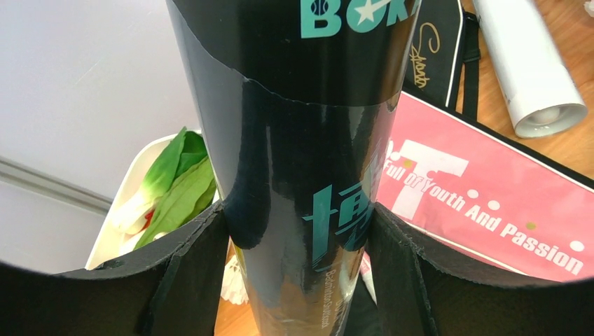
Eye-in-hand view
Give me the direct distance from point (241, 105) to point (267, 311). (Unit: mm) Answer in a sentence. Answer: Point (241, 105) and point (267, 311) sit about 115 mm from each other.
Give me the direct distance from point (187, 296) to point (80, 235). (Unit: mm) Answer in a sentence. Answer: Point (187, 296) and point (80, 235) sit about 685 mm from each other.
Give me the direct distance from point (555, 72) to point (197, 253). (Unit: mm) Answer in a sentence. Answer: Point (555, 72) and point (197, 253) sit about 414 mm from each other.
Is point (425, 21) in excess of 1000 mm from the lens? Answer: no
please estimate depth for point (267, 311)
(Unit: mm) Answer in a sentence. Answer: Seen from the camera, point (267, 311) lies at a depth of 152 mm.
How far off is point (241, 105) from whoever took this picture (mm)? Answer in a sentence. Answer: From the lens, point (241, 105) is about 77 mm away.
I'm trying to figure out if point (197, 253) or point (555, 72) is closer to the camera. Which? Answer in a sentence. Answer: Between point (197, 253) and point (555, 72), the lens is nearest to point (197, 253).
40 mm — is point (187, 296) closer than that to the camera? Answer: no
